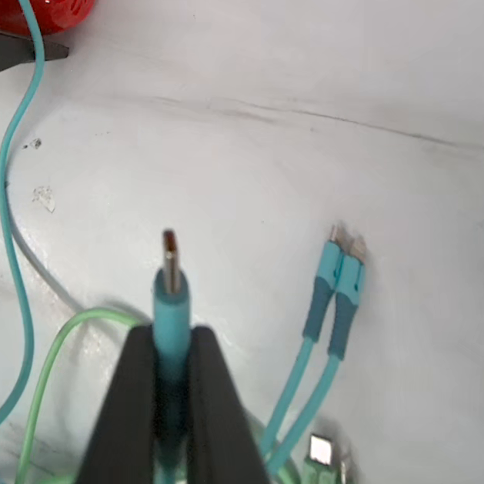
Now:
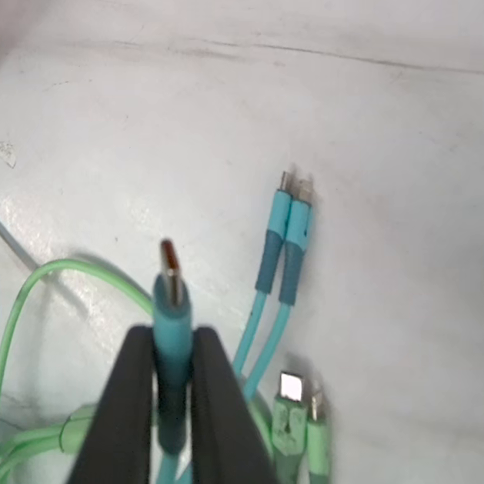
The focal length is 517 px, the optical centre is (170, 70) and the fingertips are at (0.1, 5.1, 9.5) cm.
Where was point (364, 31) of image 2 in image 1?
[397, 105]
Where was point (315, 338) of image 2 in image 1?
[345, 404]
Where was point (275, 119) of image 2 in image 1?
[310, 183]
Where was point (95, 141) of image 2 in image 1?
[134, 192]
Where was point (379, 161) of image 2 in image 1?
[412, 231]
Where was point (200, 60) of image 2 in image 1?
[238, 121]
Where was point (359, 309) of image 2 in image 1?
[389, 377]
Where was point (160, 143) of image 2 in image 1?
[198, 199]
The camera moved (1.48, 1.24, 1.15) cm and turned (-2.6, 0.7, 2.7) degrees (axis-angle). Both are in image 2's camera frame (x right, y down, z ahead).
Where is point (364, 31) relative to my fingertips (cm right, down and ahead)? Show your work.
In image 1: (397, 105)
Lens distortion: small, but non-square pixels can throw off triangulation
Depth ≈ 18.8 cm
Right of the camera = (x - centre x) · depth / focal length = (364 - 170) · 18.8 / 517 = 7.1 cm
Down from the camera = (y - centre y) · depth / focal length = (31 - 70) · 18.8 / 517 = -1.4 cm
Offset = (right, down, depth) - fingertips = (7.1, -1.4, 18.8) - (0.1, 5.1, 9.5) = (7.0, -6.5, 9.3) cm
Between the fingers? no
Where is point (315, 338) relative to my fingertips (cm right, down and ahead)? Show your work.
In image 1: (345, 404)
Lens distortion: small
With the camera's turn undone = (345, 404) rotated by (2.6, -0.7, -2.7) degrees = (348, 362)
Disparity in x = 348 - 315 = 33 px
Pixels from centre = 348 - 170 = 178 px
Depth = (focal length · move right - pixels from centre · move ahead) / disparity = (517 · 1.48 - 178 · 1.15) / 33 = (765.16 - 204.7) / 33 = 560.46 / 33 = 17.0 cm
Right of the camera ≈ 4.8 cm
Down from the camera ≈ 8.2 cm
Offset = (right, down, depth) - fingertips = (4.8, 8.2, 17.0) - (0.1, 5.1, 9.5) = (4.7, 3.1, 7.5) cm
Between the fingers? no
